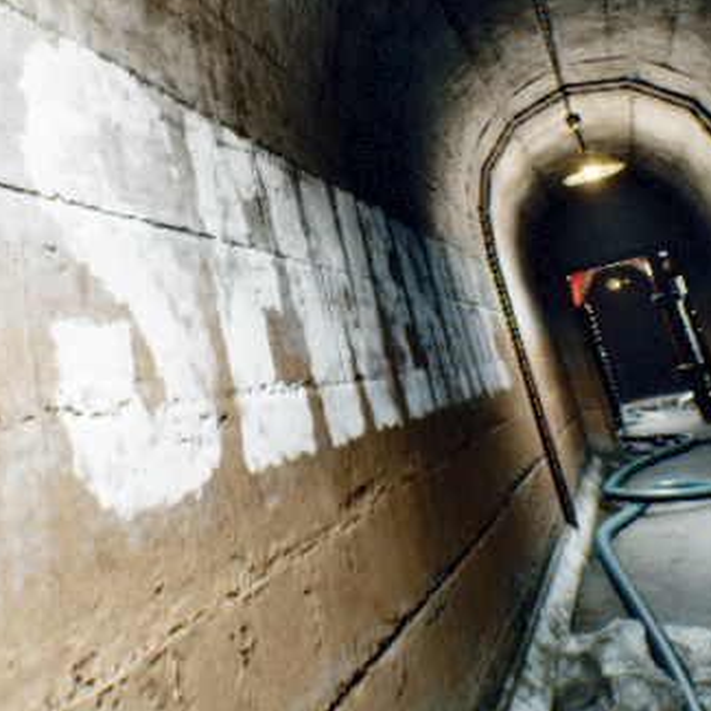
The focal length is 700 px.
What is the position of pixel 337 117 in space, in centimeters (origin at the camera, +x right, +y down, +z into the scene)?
(-7, -92, 260)

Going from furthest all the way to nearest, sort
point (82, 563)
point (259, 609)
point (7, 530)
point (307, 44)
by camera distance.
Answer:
point (307, 44), point (259, 609), point (82, 563), point (7, 530)

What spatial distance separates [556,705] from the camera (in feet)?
9.96

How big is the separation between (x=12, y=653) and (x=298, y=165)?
1.60m

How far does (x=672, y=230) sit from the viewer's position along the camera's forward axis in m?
8.27

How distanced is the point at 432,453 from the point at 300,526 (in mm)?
1157

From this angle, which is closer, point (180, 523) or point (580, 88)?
point (180, 523)

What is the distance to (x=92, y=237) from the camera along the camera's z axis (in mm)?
1105

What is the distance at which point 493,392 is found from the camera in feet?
13.6

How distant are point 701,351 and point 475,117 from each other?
846 centimetres

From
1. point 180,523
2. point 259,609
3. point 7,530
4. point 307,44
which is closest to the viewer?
point 7,530

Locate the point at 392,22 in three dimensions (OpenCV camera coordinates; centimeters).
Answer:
(17, -151, 302)

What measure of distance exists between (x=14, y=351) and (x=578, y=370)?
8.26 m

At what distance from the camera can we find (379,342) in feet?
8.02

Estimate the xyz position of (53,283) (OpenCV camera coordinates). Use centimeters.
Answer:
(-46, -11, 100)

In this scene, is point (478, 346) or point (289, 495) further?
point (478, 346)

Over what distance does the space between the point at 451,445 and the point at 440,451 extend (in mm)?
186

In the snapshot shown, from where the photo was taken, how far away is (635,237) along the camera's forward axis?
8384 mm

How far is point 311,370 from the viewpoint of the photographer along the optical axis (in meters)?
1.85

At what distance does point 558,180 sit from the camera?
7746mm

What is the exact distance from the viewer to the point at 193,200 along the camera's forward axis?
1.45 metres

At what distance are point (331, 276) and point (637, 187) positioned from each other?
7.18 m

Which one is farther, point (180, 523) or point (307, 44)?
point (307, 44)
